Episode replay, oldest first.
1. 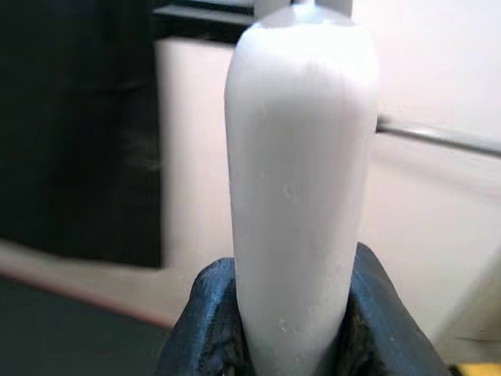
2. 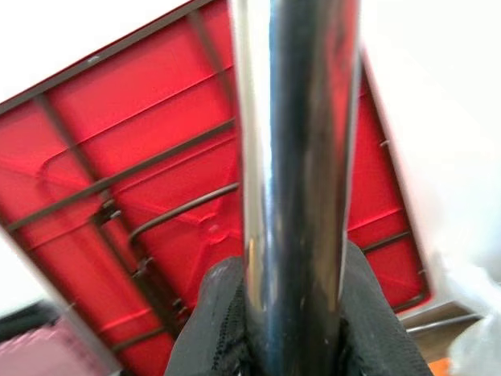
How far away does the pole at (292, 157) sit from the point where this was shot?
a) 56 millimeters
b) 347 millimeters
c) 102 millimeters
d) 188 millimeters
a
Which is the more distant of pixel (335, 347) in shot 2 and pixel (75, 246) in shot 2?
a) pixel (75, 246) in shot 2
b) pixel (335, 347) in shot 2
a
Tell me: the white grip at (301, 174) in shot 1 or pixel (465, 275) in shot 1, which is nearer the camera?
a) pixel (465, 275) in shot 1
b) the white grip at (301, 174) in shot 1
b
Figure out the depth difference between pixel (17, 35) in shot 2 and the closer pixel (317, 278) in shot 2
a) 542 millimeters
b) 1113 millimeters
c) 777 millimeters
a
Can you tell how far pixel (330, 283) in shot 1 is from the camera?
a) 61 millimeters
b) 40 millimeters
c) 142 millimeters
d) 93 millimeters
a
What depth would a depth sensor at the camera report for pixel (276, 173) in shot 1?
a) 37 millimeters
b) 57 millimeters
b
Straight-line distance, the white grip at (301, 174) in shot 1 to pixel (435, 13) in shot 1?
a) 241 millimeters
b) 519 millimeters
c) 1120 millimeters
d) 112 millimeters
b
